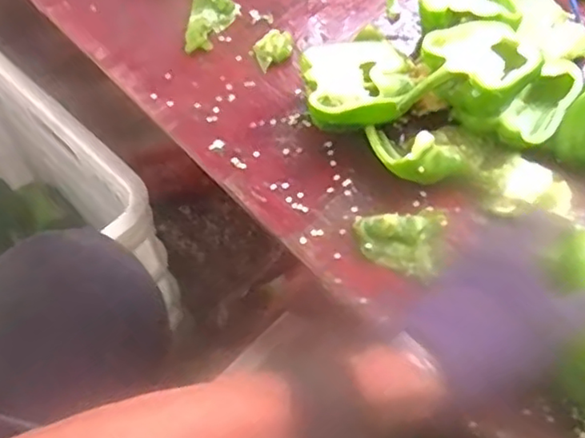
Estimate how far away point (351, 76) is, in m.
0.470
